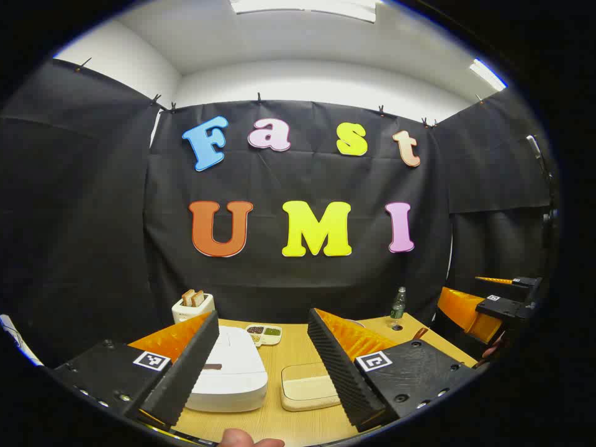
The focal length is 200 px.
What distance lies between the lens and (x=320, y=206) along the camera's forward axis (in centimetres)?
94.0

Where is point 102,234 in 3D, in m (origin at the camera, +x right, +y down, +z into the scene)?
(-0.809, 0.051, 0.517)

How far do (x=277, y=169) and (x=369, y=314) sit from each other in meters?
0.98

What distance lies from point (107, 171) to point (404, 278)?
155.1 cm

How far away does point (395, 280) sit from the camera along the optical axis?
2.973 ft

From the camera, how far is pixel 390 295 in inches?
35.66

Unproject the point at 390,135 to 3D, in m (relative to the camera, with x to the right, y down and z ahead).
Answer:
(0.553, -0.570, 0.954)

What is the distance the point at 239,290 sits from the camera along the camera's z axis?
2.761ft

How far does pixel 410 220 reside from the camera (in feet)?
3.00

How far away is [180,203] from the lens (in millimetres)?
849

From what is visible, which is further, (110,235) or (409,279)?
(409,279)

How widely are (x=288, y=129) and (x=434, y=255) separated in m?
1.07

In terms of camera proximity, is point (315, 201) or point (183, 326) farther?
point (315, 201)

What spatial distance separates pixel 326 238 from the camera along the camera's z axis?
93.1 centimetres

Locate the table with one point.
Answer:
[271, 422]

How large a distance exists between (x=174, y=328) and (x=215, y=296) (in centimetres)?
85.3

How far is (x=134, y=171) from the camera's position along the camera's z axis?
26.96 inches

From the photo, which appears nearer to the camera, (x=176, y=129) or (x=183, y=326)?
(x=183, y=326)
